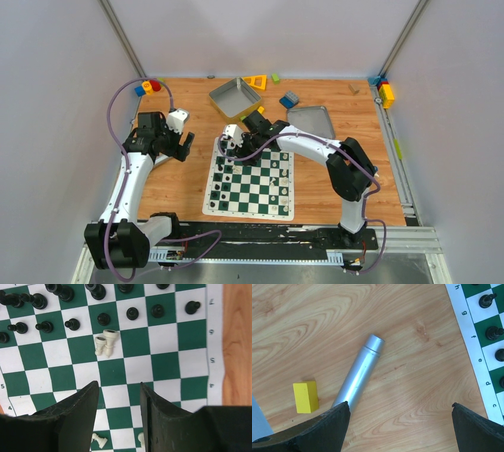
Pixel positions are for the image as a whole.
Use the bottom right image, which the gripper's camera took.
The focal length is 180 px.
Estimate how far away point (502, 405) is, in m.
0.276
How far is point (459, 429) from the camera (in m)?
0.130
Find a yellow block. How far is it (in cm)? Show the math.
Position in the image: (305, 397)
Edge pixels: (304, 381), (308, 413)
Size in pixels = √((308 - 304)² + (413 - 381)²) = 32 px
Physical size ≈ 5.2 cm
Distance from the camera = focal length · physical size / size in pixels = 180 · 5.2 / 32 = 29.2 cm
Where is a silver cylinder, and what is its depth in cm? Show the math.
Position in the image: (360, 373)
Edge pixels: (350, 369), (369, 378)
Size in pixels = √((369 - 350)² + (378 - 369)²) = 21 px
Physical size ≈ 3.0 cm
Distance from the camera = focal length · physical size / size in pixels = 180 · 3.0 / 21 = 25.7 cm
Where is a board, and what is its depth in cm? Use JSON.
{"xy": [472, 346], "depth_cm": 26.6}
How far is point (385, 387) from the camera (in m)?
0.293
